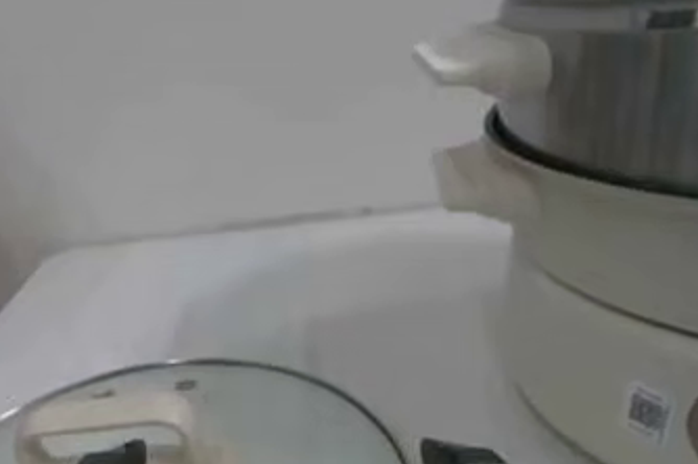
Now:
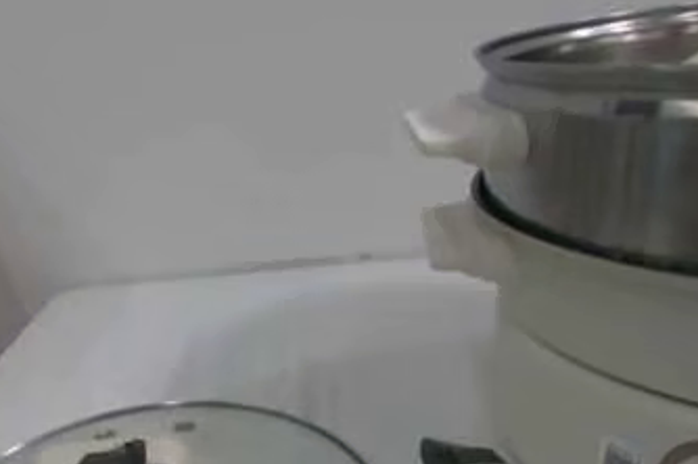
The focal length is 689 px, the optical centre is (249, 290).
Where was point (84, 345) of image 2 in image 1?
[80, 306]
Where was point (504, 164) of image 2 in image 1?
[523, 94]
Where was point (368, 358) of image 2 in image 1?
[374, 311]
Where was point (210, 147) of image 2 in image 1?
[204, 98]
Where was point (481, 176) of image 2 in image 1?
[496, 113]
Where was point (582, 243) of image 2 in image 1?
[609, 175]
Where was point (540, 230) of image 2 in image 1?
[563, 164]
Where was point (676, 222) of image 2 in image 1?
out of view
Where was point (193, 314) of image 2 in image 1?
[191, 272]
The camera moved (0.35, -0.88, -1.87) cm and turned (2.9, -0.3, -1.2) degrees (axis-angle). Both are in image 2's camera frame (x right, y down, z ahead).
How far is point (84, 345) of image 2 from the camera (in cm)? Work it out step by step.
In image 1: (80, 306)
Lens distortion: small
Corrected for the turn = (80, 306) rotated by (-2.9, 0.3, 1.2) degrees = (83, 337)
Disparity in y = 337 - 345 = -8 px, too small to triangulate
Depth by eye ≈ 60.6 cm
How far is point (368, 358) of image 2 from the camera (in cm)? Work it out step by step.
In image 1: (374, 311)
Lens distortion: small
Corrected for the turn = (374, 311) rotated by (-2.9, 0.3, 1.2) degrees = (377, 349)
Disparity in x = 377 - 368 = 9 px, too small to triangulate
Depth by eye ≈ 51.9 cm
